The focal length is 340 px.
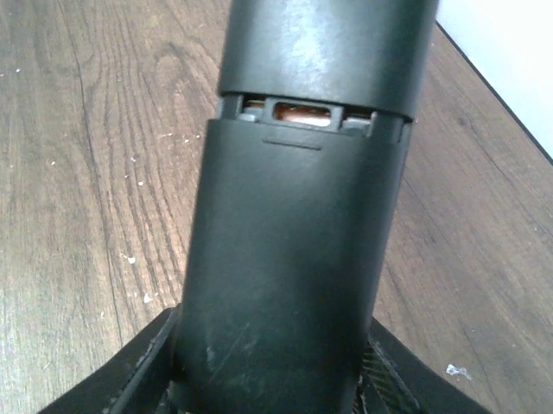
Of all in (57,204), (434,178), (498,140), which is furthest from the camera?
(498,140)

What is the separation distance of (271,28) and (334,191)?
34mm

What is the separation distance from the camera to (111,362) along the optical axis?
63 mm

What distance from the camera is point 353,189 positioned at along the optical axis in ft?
0.216

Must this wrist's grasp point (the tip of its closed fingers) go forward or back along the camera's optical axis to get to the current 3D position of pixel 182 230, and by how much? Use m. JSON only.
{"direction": "forward", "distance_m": 0.183}

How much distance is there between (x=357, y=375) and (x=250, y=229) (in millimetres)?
41

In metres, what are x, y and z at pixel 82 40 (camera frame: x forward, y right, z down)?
(0.352, -0.203, -0.176)

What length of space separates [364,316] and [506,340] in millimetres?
306

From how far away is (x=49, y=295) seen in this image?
23.4 cm

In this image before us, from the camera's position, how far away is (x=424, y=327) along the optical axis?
0.933 feet

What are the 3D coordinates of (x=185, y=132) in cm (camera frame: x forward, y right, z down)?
(32.5, -8.6, -7.2)

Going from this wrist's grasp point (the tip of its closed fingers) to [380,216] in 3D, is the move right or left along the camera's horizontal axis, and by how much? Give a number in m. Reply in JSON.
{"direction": "right", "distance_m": 0.020}

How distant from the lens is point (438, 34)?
0.519 m

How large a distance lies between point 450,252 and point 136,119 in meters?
0.330

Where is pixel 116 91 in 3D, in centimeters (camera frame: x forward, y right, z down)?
(32.9, -15.6, -11.4)

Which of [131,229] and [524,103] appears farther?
[524,103]

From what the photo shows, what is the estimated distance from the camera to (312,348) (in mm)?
69

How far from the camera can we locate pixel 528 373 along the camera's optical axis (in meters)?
0.286

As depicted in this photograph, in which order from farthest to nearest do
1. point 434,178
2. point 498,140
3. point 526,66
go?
point 526,66, point 498,140, point 434,178

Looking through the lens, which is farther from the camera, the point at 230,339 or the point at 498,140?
the point at 498,140

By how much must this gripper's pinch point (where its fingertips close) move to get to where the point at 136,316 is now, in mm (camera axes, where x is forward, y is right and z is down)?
(145, -101, 44)

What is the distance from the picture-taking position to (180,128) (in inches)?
12.83

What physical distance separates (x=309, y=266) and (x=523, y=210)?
41.6 centimetres

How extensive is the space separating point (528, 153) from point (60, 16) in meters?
0.579

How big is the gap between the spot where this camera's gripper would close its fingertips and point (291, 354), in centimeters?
2.7

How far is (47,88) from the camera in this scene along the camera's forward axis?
0.314 metres

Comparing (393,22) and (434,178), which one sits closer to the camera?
(393,22)
